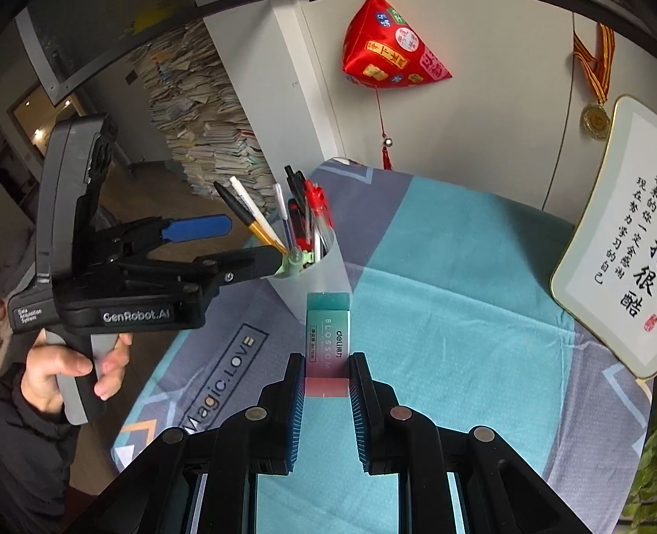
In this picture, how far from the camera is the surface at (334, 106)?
60.2 centimeters
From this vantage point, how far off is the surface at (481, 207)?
33.1 centimeters
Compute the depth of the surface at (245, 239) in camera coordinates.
122.1 centimeters
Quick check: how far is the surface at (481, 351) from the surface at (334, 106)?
62.2 centimeters
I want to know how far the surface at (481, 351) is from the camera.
22.5 centimeters
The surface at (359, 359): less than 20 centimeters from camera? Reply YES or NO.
YES
